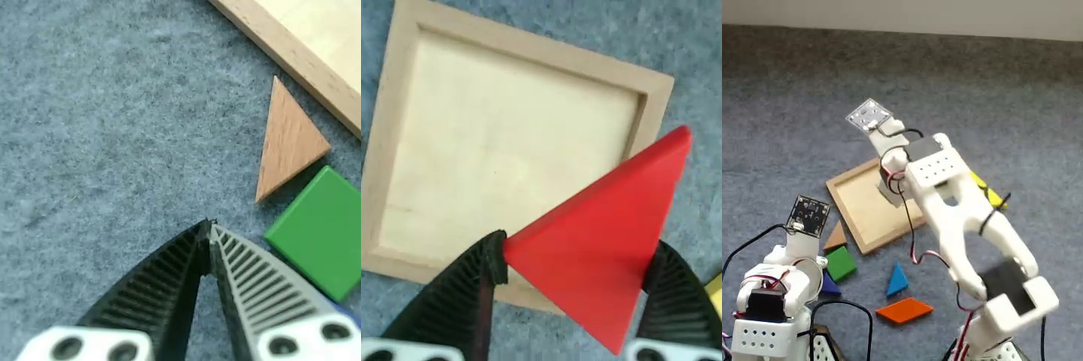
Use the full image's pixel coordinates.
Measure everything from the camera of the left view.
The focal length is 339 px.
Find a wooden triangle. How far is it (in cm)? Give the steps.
Pixel: (289, 139)
Endpoints: (264, 138), (331, 149)
Apparent span = √((331 - 264)² + (149 - 138)²) = 68 px
Physical span ≈ 2.4 cm
Distance from the camera = focal length × physical span / apparent span = 339 × 2.4 / 68 = 12.0 cm
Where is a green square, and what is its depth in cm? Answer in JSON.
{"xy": [334, 229], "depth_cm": 11.5}
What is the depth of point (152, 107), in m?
0.14
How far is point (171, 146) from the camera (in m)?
0.14
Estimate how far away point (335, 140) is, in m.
0.13
